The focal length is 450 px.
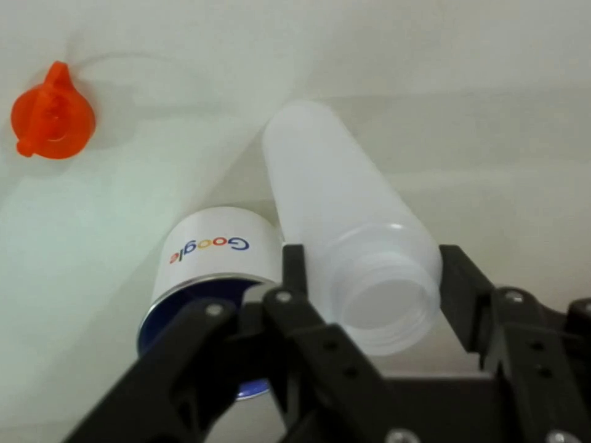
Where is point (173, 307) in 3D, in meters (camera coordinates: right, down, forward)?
(-0.062, 0.044, 0.229)

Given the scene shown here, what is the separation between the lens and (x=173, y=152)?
0.901 ft

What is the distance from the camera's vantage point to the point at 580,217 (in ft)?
1.157

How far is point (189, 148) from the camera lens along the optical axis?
0.275m

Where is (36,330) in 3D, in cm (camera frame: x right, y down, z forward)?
(-19.2, 8.1, 33.1)

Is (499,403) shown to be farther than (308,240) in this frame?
No

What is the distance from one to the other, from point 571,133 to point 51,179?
0.341 m

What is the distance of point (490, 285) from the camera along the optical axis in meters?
0.136

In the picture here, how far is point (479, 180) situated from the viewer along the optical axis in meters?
0.320

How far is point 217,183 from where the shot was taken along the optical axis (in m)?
0.290

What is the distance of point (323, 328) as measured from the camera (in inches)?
4.07

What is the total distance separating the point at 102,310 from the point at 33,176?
11.1cm

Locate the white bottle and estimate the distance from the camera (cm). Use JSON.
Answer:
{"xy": [320, 178], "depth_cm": 18.6}

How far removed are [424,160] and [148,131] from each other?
178 mm

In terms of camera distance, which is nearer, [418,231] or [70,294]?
[418,231]

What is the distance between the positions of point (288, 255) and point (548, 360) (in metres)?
0.084

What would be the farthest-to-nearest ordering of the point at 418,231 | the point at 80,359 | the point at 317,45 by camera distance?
the point at 80,359 → the point at 317,45 → the point at 418,231

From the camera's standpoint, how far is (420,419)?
80mm
